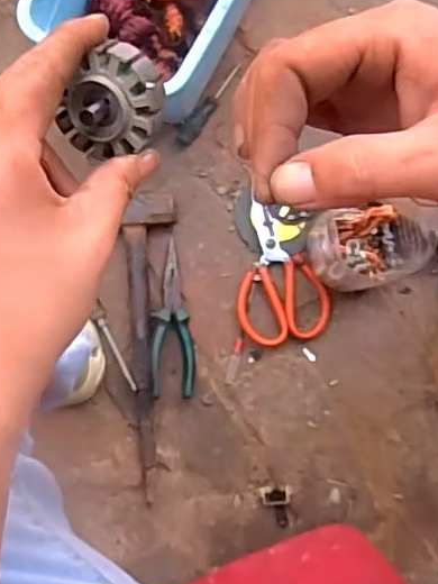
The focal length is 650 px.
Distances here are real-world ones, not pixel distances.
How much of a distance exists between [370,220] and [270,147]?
0.514 metres

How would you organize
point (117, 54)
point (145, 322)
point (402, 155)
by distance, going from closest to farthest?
1. point (402, 155)
2. point (117, 54)
3. point (145, 322)

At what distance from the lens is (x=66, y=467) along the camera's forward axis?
2.592ft

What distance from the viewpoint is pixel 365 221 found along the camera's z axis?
709 millimetres

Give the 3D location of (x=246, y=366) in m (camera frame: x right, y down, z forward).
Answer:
(0.032, 0.090, 0.781)

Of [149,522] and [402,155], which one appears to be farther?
[149,522]

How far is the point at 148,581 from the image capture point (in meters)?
0.774

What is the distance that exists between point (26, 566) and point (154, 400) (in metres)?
0.427

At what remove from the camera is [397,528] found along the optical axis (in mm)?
771

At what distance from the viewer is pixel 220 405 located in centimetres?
78.0

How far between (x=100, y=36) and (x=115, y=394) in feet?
1.909

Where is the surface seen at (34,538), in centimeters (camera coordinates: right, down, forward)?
(-10.4, 13.9, 36.4)

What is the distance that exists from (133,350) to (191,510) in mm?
205

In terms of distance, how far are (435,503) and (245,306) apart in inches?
12.67

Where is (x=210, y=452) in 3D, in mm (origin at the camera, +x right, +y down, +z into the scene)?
(-11, 192, 783)

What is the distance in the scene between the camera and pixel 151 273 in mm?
782

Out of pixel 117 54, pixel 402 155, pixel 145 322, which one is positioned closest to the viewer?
pixel 402 155

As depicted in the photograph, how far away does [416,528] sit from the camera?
772 millimetres

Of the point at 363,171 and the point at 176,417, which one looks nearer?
the point at 363,171

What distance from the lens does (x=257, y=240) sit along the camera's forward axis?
785 mm

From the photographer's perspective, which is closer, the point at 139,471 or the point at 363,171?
the point at 363,171

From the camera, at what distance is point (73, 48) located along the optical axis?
249 millimetres

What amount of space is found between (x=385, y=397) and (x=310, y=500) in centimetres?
15.0
